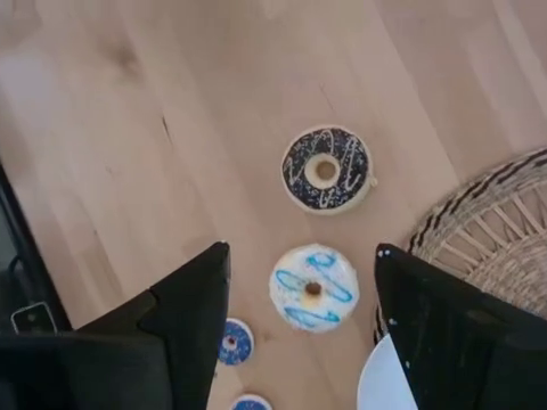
Can you tell me whether the blue-iced donut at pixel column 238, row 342 is more than 10 cm from the gripper's fingertips in a straight line?
Answer:
Yes
Direction check: does moving the white plate at pixel column 384, row 393 to the blue-iced donut mean going left or right in the image?
Answer:
Left
